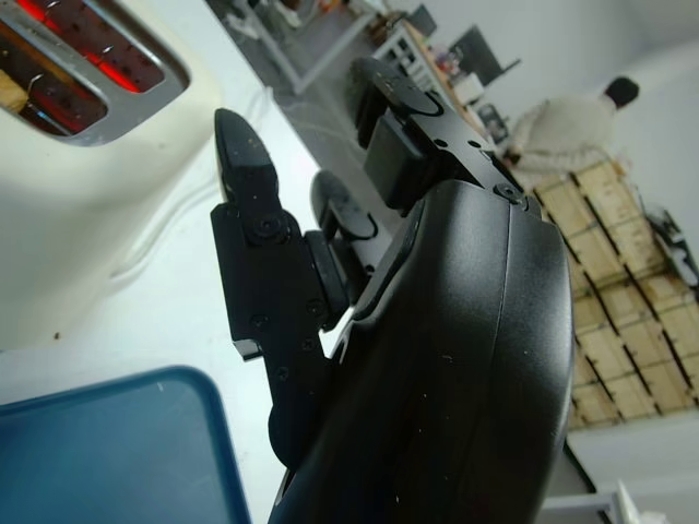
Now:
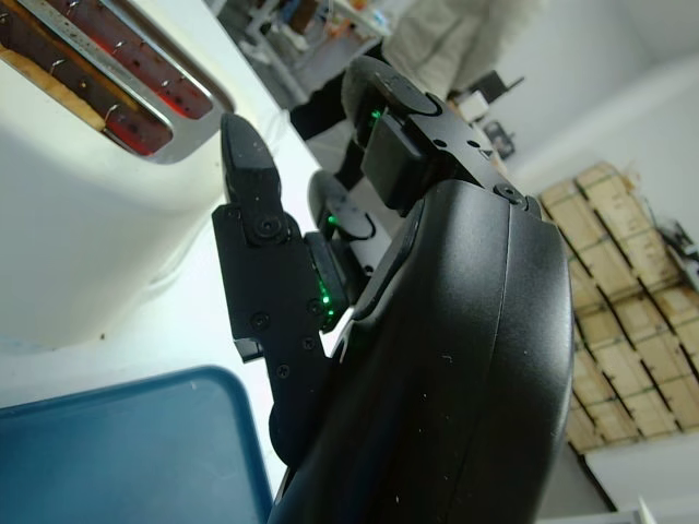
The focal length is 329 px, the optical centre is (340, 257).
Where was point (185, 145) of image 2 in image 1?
[124, 122]
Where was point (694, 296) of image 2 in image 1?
[678, 283]
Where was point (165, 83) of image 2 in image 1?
[106, 50]
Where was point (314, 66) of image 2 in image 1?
[305, 41]
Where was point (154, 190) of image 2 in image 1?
[75, 180]
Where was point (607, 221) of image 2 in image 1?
[597, 208]
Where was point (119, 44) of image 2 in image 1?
[52, 4]
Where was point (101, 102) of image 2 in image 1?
[24, 72]
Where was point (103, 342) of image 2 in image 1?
[57, 342]
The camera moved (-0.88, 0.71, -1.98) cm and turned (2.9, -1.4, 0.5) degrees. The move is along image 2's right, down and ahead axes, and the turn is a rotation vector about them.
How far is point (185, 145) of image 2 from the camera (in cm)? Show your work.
Same point in image 1: (124, 122)
Lens distortion: small
Corrected for the turn = (124, 122) rotated by (-2.9, 1.4, -0.5) degrees = (138, 145)
Parallax in x = 138 - 185 = -47 px
Pixels from centre = 138 - 340 = -202 px
Depth = (focal length · move right - pixels from centre · move ahead) / parallax = (329 · (-0.88) - (-202) · (-1.98)) / (-47) = (-289.52 - 399.96) / (-47) = -689.48 / (-47) = 14.7 cm
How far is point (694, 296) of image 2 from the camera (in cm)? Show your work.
Same point in image 1: (678, 283)
Lens distortion: too large to triangulate
Estimated depth ≈ 260.2 cm
